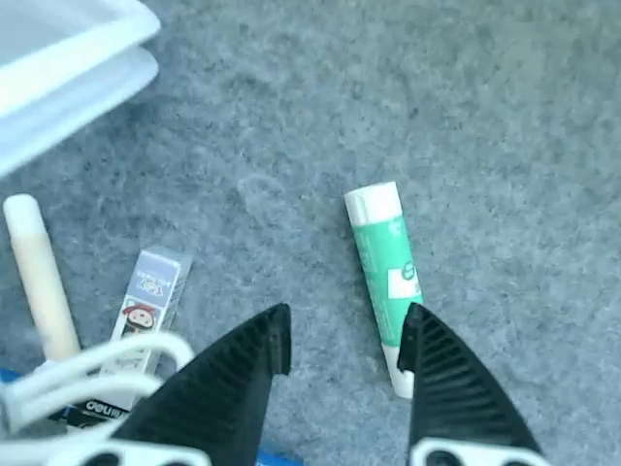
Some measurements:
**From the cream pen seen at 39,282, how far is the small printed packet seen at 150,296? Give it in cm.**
~4.5 cm

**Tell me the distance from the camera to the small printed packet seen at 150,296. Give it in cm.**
~15.9 cm

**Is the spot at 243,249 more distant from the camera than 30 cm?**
No

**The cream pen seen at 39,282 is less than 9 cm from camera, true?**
No

